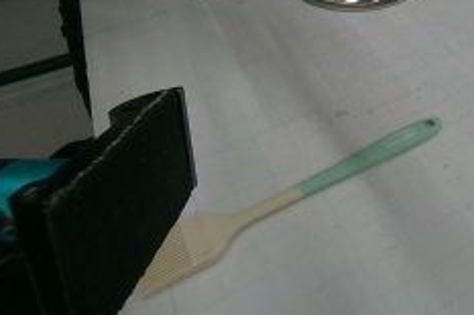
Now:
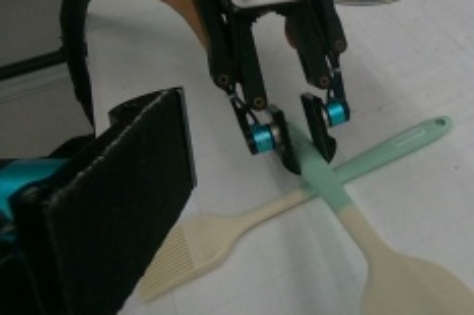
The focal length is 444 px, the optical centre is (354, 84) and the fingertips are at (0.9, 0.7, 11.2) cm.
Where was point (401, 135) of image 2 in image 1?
[392, 135]
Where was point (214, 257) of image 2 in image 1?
[211, 253]
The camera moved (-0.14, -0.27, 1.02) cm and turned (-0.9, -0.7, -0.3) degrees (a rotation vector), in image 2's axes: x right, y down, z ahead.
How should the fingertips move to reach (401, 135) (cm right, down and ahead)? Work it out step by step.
In image 1: (392, 135)
Lens distortion: small
With the camera's turn undone = (392, 135) rotated by (0.9, 0.7, 0.3) degrees = (397, 128)
Parallax in y = 128 − 135 = -7 px, too small to triangulate
Depth ≈ 28.4 cm
Right of the camera = (x − centre x) × depth / focal length = (401 − 354) × 28.4 / 444 = 3.0 cm
Down from the camera = (y − centre y) × depth / focal length = (135 − 84) × 28.4 / 444 = 3.3 cm
From the fingertips = (right, down, depth) − fingertips = (3.0, 3.3, 28.4) − (0.9, 0.7, 11.2) = (2.1, 2.6, 17.2) cm
Between the fingers? no
